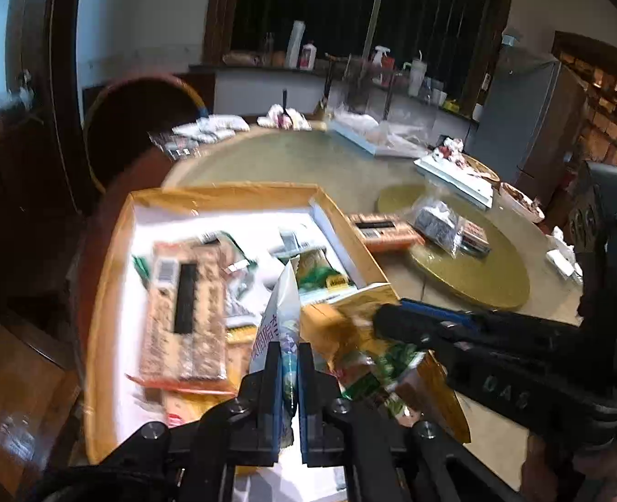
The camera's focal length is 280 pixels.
Q1. Can you tell me whether the point at (222, 377) or the point at (329, 352) is closer to the camera?
A1. The point at (222, 377)

Q2. What's the straight distance from the point at (349, 133) over to the point at (222, 377)? Measure in millimeters.
A2. ~700 millimetres

Q3. I'm trying to tell which is farther from the camera, the point at (516, 181) or the point at (73, 233).
A3. The point at (516, 181)

